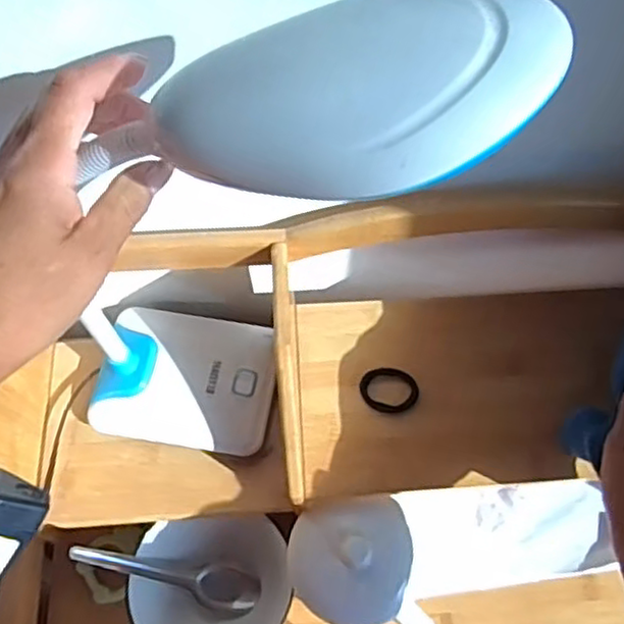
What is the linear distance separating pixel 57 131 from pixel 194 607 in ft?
1.385

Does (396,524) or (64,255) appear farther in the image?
(396,524)

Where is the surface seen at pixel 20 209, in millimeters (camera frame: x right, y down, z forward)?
(-109, -38, 266)

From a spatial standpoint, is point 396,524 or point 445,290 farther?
point 445,290

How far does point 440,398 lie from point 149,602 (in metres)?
0.276

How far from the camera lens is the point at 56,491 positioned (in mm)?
553

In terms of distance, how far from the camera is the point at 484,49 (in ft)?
0.634

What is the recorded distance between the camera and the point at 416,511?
1.982ft

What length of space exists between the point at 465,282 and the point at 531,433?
13.9cm

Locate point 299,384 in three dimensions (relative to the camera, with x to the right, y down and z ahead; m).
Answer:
(-0.010, 0.056, 0.537)

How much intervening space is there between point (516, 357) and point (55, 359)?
1.269 feet

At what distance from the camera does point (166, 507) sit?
54.9cm

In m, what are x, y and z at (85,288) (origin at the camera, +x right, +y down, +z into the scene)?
(-0.091, -0.010, 0.285)

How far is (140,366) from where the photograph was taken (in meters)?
0.568

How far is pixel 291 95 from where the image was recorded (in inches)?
8.95

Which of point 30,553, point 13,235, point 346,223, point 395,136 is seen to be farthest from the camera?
point 30,553

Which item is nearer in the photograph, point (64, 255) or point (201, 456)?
point (64, 255)

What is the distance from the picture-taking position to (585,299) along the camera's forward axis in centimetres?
59.5

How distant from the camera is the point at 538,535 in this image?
0.582 metres

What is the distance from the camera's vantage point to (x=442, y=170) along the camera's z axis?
0.201 meters

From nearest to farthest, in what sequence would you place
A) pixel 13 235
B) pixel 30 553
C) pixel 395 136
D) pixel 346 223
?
pixel 395 136
pixel 13 235
pixel 346 223
pixel 30 553

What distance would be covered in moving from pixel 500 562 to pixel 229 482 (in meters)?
0.237

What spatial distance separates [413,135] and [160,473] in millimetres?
427
